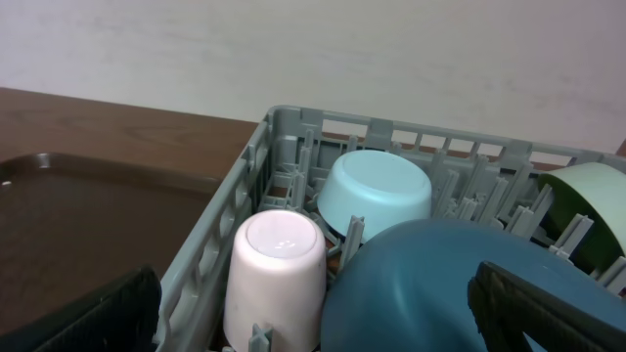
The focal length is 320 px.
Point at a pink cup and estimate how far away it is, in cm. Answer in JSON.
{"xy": [277, 277], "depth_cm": 17.9}
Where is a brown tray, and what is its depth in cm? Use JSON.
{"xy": [99, 216], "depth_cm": 34.1}
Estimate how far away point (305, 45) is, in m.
0.548
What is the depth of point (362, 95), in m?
0.583
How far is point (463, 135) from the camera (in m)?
0.412
